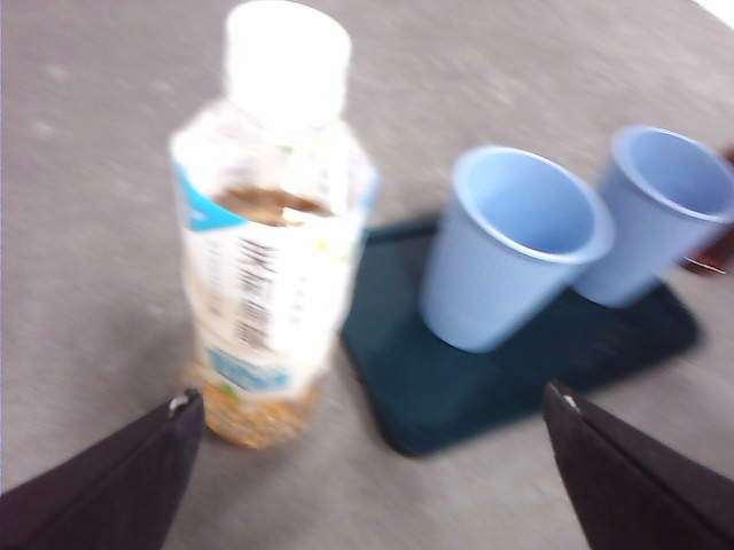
- planar TCP move to the cap: 22 millimetres to the left / 76 millimetres up
- TCP to the cap along tool axis: 33 millimetres
- finger alignment to the bottle at pixel [276, 180]: 29 millimetres to the left / 45 millimetres up
